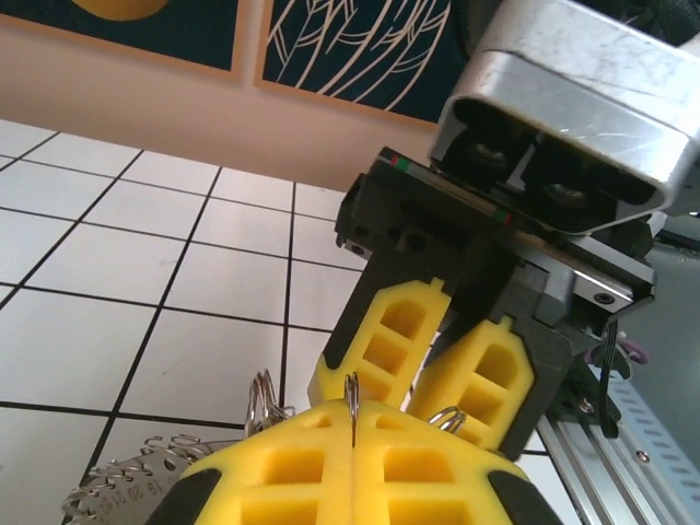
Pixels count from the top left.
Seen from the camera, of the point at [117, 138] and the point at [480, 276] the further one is the point at [117, 138].
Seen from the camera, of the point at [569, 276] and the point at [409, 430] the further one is the point at [569, 276].
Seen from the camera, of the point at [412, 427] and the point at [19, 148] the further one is the point at [19, 148].
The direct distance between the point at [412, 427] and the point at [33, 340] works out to 302 millimeters.
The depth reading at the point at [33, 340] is 283 millimeters.
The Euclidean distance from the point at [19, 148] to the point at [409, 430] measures 577 millimeters.
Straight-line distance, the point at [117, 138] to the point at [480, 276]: 614 millimeters.
